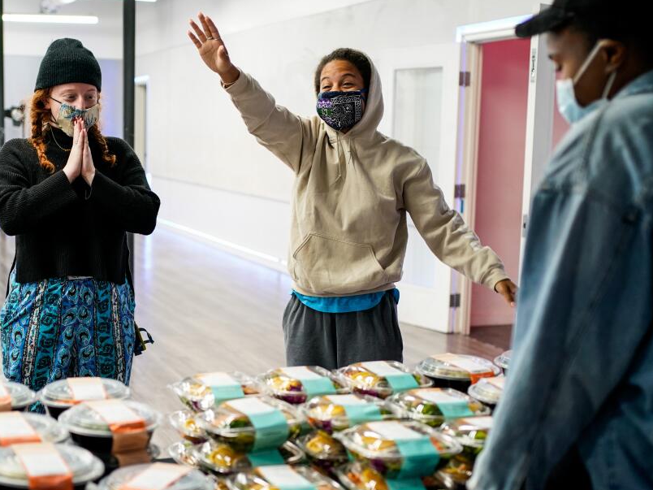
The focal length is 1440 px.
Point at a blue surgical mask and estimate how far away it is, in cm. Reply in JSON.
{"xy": [571, 97], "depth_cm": 247.7}
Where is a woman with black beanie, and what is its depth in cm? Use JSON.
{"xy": [68, 231], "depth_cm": 375.0}
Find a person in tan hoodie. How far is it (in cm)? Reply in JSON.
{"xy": [348, 210], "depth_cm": 388.6}
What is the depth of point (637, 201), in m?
2.306
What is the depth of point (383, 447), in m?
2.749
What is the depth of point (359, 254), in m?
3.886
